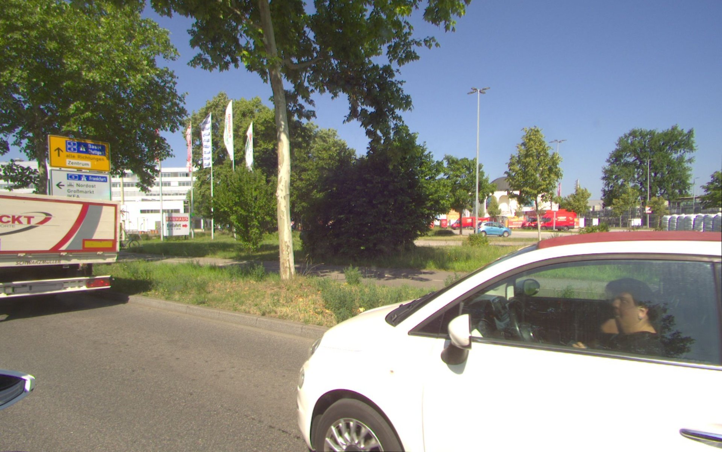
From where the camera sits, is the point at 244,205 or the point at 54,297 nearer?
the point at 54,297

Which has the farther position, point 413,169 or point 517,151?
point 517,151

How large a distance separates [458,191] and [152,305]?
29593mm

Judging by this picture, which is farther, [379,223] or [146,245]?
[146,245]

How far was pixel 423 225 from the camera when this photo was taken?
1502 cm

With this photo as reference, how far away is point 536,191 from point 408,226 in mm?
8155

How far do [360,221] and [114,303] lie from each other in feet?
28.0

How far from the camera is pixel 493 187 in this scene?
3412 centimetres

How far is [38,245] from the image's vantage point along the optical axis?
687cm

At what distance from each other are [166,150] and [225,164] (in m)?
39.7

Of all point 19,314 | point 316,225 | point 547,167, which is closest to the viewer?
point 19,314

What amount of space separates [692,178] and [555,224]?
51.4 m

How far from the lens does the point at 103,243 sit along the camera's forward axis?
24.5 feet

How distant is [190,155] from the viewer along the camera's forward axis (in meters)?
38.7

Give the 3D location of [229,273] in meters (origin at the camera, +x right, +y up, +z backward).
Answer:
(-3.91, -1.16, -10.95)

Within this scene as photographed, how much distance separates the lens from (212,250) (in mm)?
23556

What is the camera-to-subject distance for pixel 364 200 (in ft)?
46.2

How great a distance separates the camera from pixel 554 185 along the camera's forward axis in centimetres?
1931

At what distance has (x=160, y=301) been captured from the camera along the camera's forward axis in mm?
7722

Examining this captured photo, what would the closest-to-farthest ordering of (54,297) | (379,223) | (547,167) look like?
(54,297), (379,223), (547,167)

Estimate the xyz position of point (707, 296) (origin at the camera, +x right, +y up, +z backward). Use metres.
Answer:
(2.05, -0.36, -2.19)

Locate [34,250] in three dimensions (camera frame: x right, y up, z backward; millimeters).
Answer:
(-5814, -299, -6558)

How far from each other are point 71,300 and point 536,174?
19.0 metres
